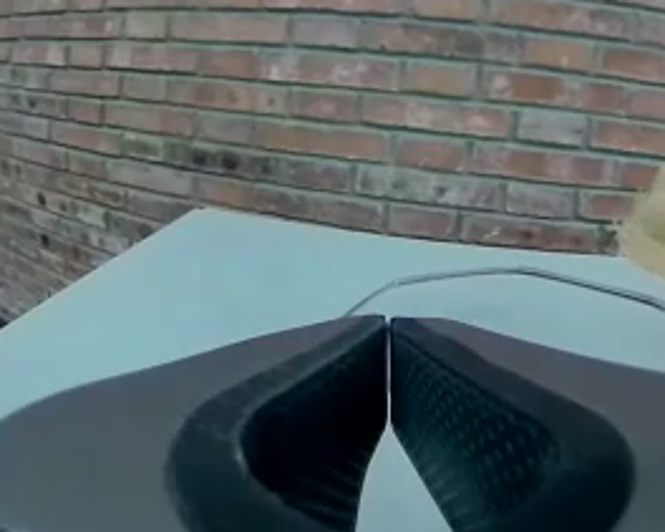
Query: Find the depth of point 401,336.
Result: 10.8 centimetres.
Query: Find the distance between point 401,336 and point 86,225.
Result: 92.4 centimetres.
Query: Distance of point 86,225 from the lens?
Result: 82.3 centimetres.
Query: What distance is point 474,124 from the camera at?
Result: 51.4 centimetres.
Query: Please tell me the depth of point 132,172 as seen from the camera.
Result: 72.0 centimetres.
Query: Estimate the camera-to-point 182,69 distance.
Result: 59.4 centimetres.
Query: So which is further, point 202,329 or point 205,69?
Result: Point 205,69.
